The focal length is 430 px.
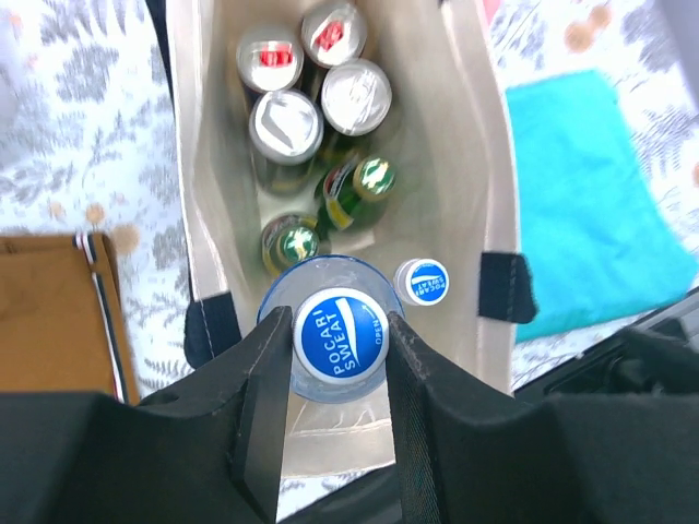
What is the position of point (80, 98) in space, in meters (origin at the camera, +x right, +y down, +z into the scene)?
(-0.269, -0.172, 0.436)

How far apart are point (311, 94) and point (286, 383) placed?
27.7cm

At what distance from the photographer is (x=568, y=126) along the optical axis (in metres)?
0.470

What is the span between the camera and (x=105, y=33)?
439 millimetres

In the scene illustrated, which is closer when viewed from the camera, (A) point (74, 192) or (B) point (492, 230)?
(B) point (492, 230)

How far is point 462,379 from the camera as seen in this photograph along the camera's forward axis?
86 mm

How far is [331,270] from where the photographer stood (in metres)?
0.147

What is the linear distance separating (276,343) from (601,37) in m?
0.602

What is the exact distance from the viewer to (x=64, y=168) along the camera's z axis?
435mm

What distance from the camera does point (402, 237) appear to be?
399 mm

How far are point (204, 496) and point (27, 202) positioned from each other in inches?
19.07

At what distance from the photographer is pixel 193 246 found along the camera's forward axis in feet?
0.683

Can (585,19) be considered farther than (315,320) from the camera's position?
Yes

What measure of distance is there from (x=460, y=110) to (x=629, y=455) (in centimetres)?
25.6

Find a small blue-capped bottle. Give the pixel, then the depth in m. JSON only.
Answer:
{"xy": [422, 282], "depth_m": 0.271}

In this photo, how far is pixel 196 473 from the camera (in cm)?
5.7

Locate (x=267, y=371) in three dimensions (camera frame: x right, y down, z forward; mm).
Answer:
(-16, 24, 95)

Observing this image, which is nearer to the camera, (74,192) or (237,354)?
(237,354)
